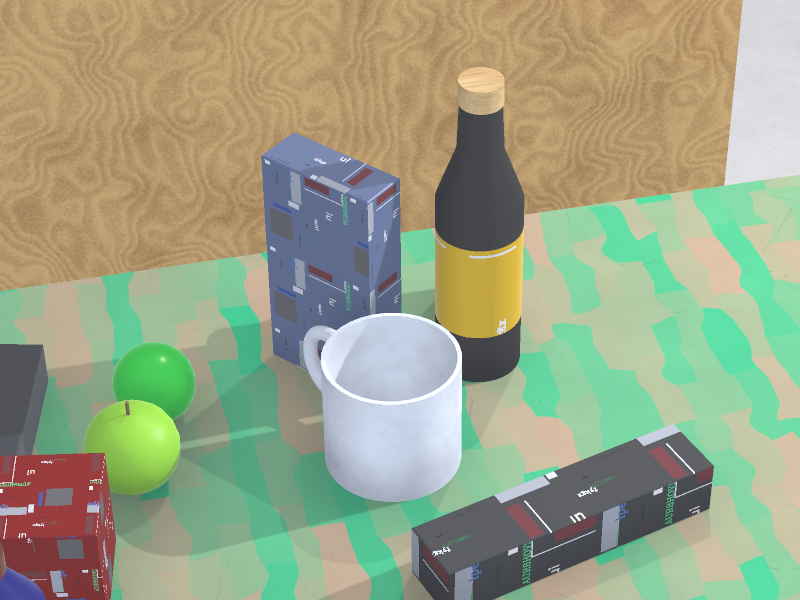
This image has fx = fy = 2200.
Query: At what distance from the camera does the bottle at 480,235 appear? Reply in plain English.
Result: The bottle at 480,235 sits 1.45 metres from the camera.
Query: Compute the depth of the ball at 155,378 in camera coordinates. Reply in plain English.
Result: The ball at 155,378 appears at a camera distance of 1.47 metres.
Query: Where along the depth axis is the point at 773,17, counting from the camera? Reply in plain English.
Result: The estimated depth of the point at 773,17 from the camera is 3.18 metres.
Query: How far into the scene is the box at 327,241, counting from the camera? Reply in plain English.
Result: From where the picture was taken, the box at 327,241 is about 1.46 metres away.
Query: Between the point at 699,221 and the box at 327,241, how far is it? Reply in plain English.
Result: A straight line from the box at 327,241 to the point at 699,221 would be 0.35 metres long.
